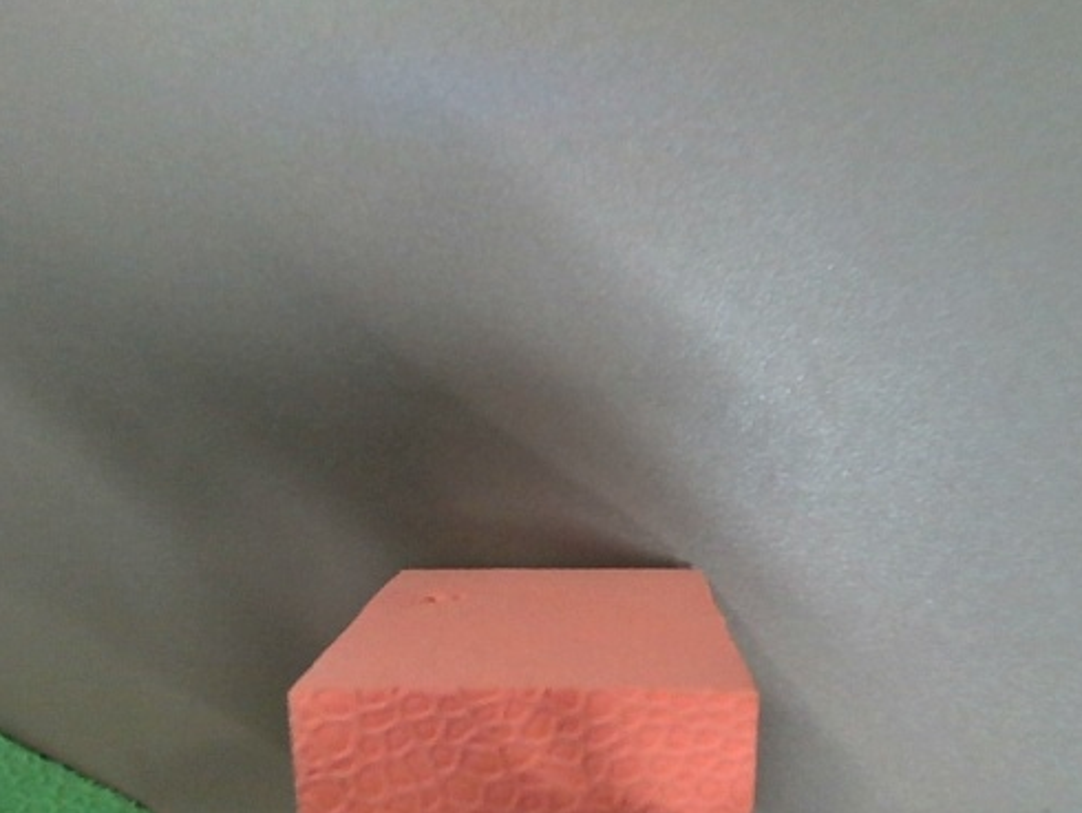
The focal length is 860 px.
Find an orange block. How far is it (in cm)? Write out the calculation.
Pixel: (524, 741)
Endpoints: (299, 790), (751, 790)
Size in pixels = 751 - 299 = 452 px
True size ≈ 5.7 cm
Distance from the camera = focal length * true size / size in pixels = 860 * 5.7 / 452 = 10.8 cm
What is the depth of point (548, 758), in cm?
10.6
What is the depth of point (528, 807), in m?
0.11
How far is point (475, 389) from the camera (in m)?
0.16
